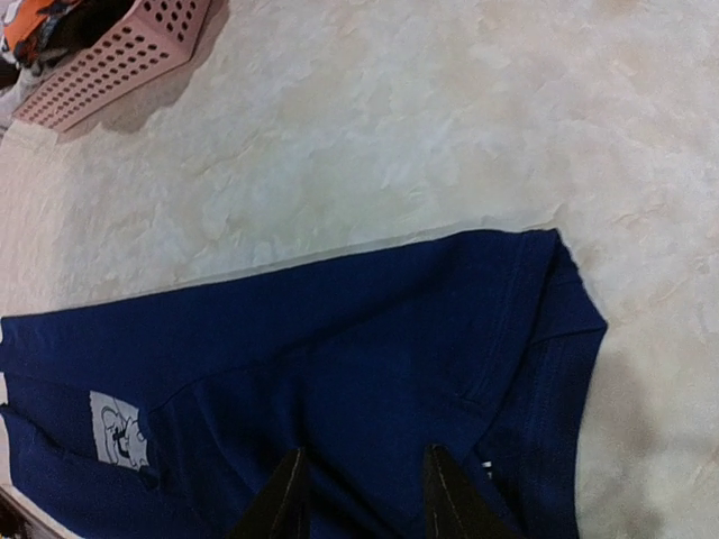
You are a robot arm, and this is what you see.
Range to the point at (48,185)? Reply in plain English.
In this image, the depth of the point at (48,185) is roughly 0.369m.
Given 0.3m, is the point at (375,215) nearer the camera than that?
Yes
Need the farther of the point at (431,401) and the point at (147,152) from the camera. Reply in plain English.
Looking at the point at (431,401) and the point at (147,152), the one further back is the point at (147,152).
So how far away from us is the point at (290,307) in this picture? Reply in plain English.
The point at (290,307) sits 0.191m from the camera.
